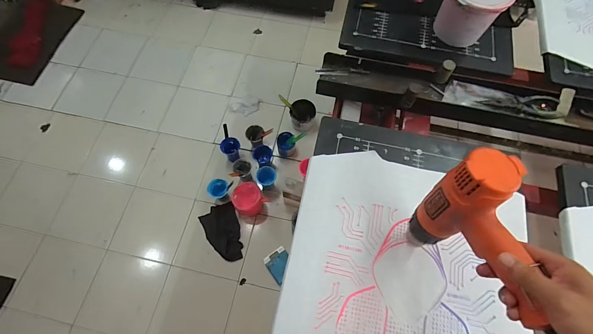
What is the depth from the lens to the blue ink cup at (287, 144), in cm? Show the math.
Opposite edges: (286, 131), (286, 157)
Physical size across the view ~ 12.7 cm
Apparent size = 157 - 131 = 26 px
Focal length ~ 300 px
Depth = focal length * physical size / apparent size = 300 * 12.7 / 26 = 146.5 cm
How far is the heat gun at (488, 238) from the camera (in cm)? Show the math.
Opposite edges: (410, 217), (549, 327)
Physical size across the view ~ 22.3 cm
Apparent size = sqrt((549 - 410)**2 + (327 - 217)**2) = 177 px
Depth = focal length * physical size / apparent size = 300 * 22.3 / 177 = 37.8 cm
